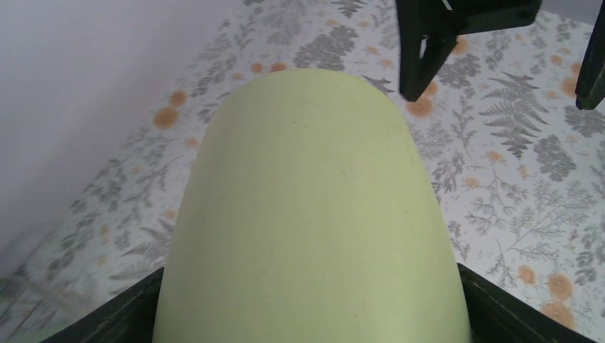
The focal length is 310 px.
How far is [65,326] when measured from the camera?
391 millimetres

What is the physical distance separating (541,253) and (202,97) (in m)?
0.542

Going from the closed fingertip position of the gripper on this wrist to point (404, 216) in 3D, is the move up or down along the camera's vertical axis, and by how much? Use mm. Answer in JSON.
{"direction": "up", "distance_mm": 24}

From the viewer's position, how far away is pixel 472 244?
40.7 centimetres

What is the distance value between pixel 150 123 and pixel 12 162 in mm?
182

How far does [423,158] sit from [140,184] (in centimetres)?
42.2

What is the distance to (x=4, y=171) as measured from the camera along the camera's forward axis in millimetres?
353

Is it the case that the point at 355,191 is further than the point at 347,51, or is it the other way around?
the point at 347,51

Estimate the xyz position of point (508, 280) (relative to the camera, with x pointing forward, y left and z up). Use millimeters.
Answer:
(389, -260, -139)

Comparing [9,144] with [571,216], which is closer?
[9,144]

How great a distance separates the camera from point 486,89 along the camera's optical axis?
49.5 centimetres

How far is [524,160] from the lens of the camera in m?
0.447

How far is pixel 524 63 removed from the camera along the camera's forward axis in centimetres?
51.1

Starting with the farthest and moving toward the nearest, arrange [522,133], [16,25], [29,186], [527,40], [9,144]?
1. [527,40]
2. [522,133]
3. [29,186]
4. [9,144]
5. [16,25]

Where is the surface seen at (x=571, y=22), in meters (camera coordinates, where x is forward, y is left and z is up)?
(0.538, -0.470, 0.260)

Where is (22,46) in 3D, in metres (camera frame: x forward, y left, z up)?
(0.315, 0.290, 0.128)

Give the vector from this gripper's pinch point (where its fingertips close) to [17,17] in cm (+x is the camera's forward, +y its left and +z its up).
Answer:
(20.7, 28.3, 18.5)

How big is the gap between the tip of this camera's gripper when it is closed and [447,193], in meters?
0.395

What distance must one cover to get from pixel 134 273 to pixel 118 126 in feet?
0.715

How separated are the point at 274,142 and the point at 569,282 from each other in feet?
1.589

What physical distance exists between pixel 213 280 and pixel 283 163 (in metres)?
0.028

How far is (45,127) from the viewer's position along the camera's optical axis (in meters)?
0.372

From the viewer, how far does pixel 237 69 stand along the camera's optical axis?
53.2 centimetres

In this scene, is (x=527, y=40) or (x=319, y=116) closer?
(x=319, y=116)

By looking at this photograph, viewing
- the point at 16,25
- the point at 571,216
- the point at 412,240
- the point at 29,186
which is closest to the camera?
the point at 412,240

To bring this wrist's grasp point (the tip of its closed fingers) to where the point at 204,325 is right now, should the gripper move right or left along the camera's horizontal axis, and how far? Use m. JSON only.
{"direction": "left", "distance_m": 0.019}

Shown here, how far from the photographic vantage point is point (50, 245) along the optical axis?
0.432 metres
